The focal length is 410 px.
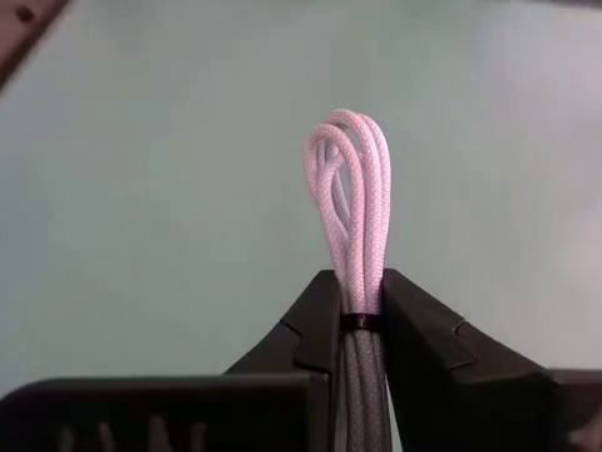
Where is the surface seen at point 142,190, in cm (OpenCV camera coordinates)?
(-9.6, -2.2, 25.4)

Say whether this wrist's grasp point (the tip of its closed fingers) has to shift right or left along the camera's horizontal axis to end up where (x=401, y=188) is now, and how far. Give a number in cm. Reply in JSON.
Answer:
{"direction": "right", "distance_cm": 5.0}

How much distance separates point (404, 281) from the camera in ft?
0.314

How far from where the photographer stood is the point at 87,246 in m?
0.226

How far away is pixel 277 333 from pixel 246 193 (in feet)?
0.634

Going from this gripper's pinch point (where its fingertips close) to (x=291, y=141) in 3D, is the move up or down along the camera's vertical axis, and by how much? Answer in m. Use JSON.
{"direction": "up", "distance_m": 0.078}

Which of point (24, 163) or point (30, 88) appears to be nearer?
point (24, 163)

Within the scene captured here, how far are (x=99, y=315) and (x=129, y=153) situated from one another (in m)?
0.114

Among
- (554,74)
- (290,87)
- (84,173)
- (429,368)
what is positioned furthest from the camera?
(554,74)

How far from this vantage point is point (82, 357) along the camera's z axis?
0.625 ft

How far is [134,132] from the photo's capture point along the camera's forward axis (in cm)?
28.5

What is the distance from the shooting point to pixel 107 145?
0.904 feet

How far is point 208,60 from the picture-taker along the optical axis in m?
0.347

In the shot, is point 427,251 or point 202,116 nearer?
point 427,251

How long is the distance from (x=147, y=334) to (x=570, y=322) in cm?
22.5

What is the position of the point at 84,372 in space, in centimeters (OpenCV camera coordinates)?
(-9.5, 6.5, 18.6)

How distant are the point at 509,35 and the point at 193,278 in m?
0.429

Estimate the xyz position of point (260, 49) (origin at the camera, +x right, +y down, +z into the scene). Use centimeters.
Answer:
(-3.6, -15.7, 36.5)

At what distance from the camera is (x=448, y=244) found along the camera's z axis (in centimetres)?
24.7

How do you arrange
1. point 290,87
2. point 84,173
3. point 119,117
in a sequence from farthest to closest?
1. point 290,87
2. point 119,117
3. point 84,173

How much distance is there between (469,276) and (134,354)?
7.15 inches

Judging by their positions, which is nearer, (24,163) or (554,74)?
(24,163)

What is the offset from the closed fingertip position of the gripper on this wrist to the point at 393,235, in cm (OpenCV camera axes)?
(3.9, -1.2, 13.9)

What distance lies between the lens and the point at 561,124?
33.7 cm

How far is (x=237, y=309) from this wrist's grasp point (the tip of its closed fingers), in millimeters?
116

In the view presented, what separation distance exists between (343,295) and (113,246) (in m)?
0.173

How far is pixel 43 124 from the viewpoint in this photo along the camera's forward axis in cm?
28.2
